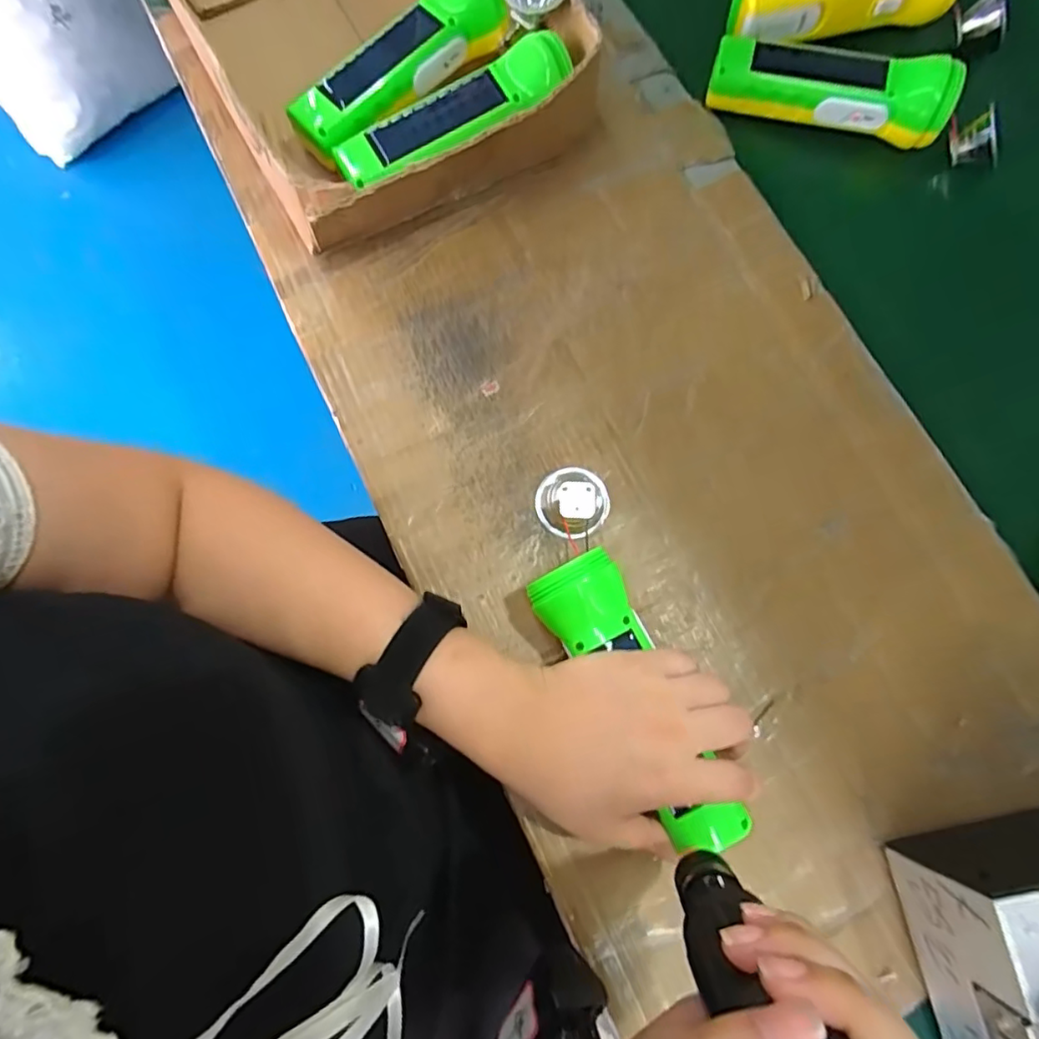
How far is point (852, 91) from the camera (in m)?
0.40
